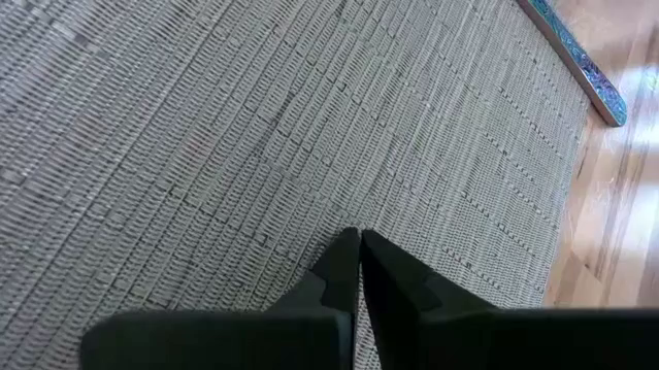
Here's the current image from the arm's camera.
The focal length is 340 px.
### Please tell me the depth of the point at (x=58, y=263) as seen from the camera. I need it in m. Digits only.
0.077

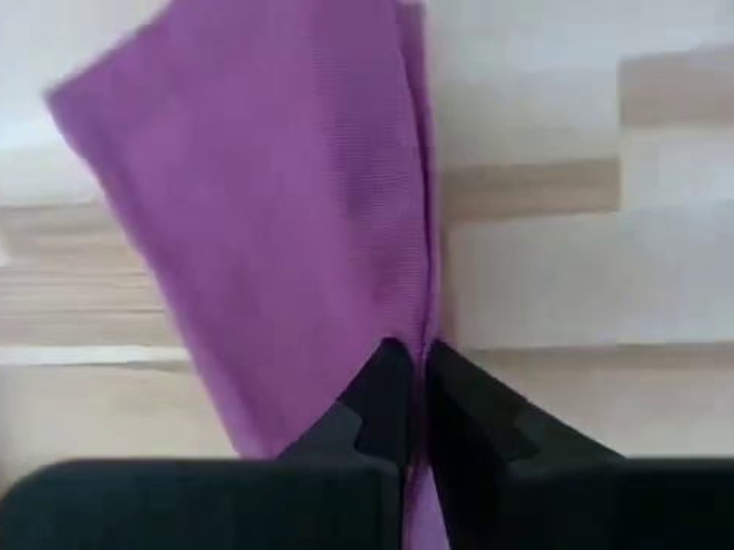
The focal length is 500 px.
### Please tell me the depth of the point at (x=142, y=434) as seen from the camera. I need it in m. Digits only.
0.210

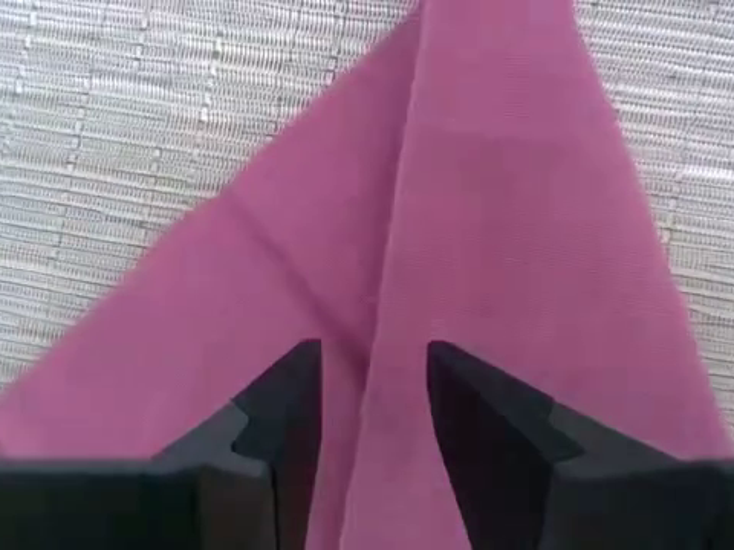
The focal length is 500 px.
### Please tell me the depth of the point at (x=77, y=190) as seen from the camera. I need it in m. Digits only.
0.134

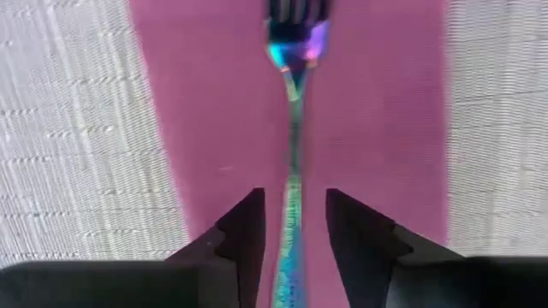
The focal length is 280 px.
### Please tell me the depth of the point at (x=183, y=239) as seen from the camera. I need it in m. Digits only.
0.142

